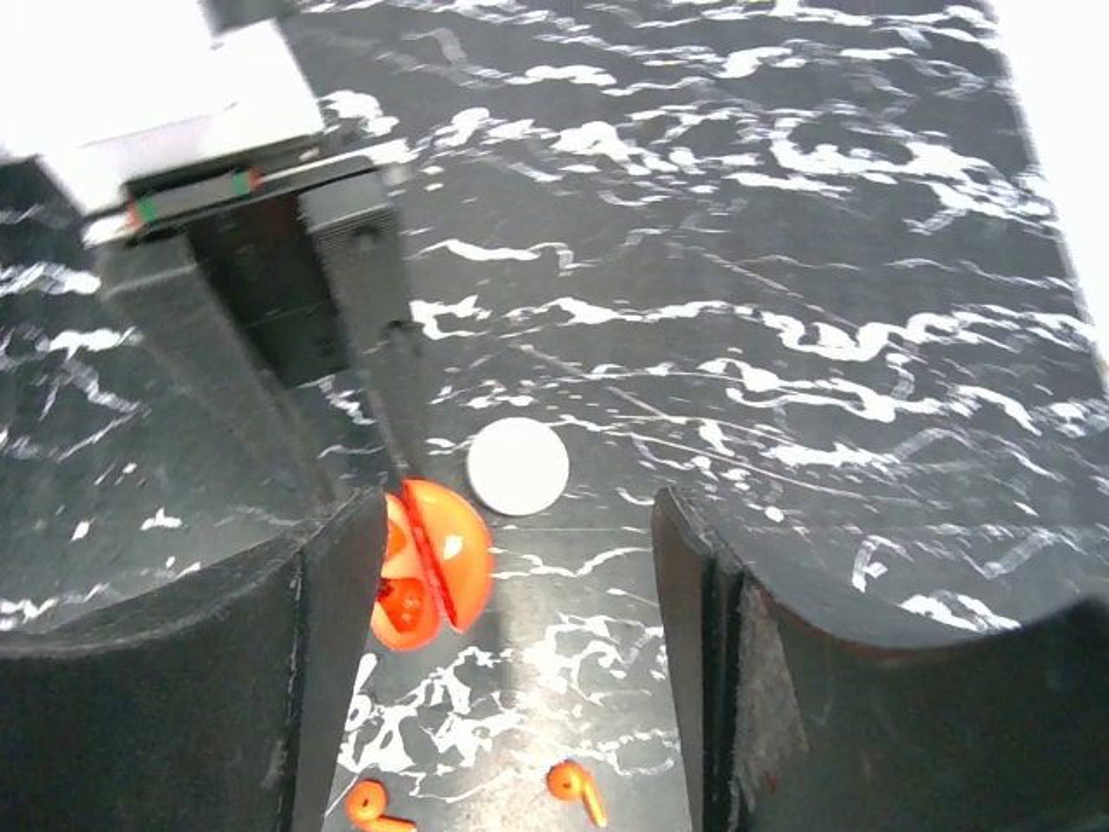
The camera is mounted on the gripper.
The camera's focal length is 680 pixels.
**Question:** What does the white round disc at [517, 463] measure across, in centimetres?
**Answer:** about 5.2 cm

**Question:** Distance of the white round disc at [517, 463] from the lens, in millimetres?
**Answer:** about 345 mm

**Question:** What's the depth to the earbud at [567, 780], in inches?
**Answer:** about 12.1 in

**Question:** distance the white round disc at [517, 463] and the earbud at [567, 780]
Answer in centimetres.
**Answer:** about 14.9 cm

